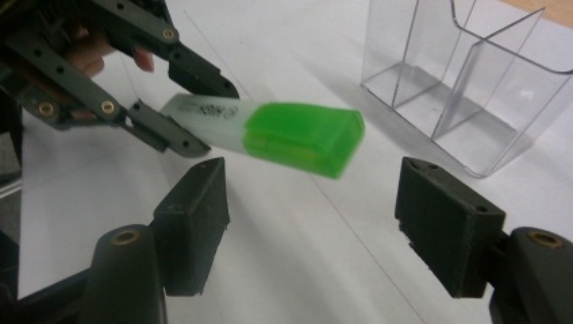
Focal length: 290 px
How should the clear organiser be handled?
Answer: Grip it gently by a wall, as the thin plastic could crack.
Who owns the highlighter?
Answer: Can't tell from the photo.
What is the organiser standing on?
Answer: A white tabletop
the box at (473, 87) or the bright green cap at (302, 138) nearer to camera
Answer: the bright green cap
